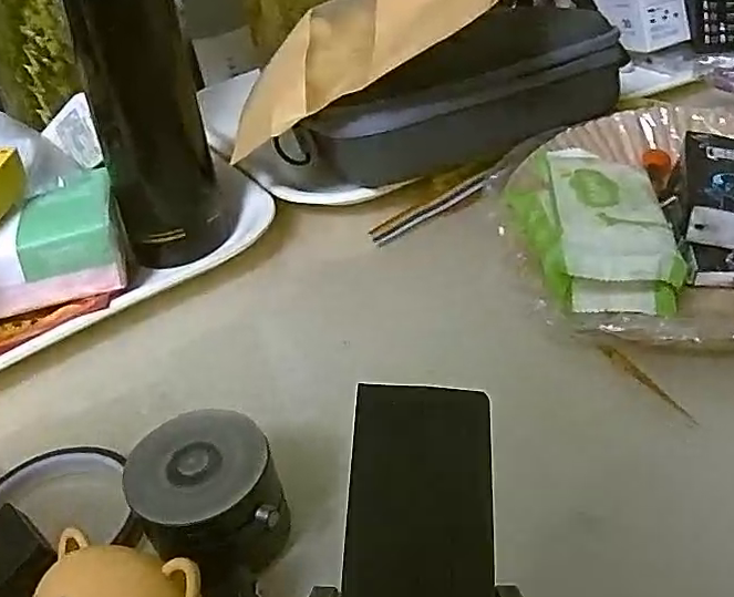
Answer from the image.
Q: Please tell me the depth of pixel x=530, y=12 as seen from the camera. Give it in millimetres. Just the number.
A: 528
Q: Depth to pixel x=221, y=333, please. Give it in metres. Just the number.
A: 0.442
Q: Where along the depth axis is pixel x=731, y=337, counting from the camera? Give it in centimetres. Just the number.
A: 34.8
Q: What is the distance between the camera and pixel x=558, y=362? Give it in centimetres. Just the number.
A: 37.6
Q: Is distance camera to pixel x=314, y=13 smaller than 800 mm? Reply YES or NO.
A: YES
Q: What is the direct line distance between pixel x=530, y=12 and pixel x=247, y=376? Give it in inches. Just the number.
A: 12.2
